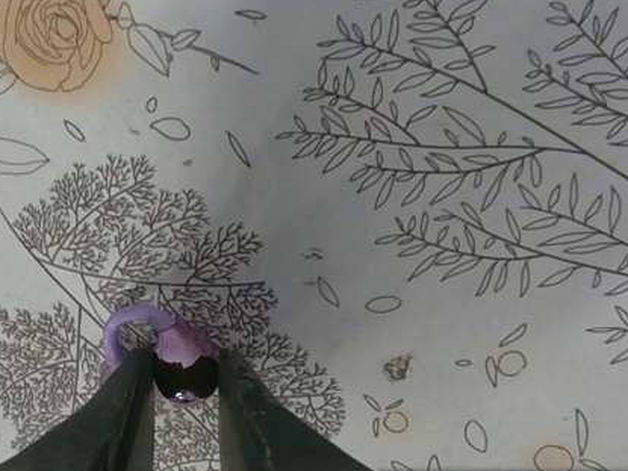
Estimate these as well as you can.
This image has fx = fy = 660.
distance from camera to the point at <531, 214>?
I'd estimate 14.2 centimeters.
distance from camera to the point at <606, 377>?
I'd estimate 15.1 centimeters.
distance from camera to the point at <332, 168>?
I'd estimate 14.1 centimeters.
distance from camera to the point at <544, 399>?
I'd estimate 15.3 centimeters.
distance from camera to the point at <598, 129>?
I'd estimate 13.7 centimeters.
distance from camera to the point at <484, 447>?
I'd estimate 15.7 centimeters.
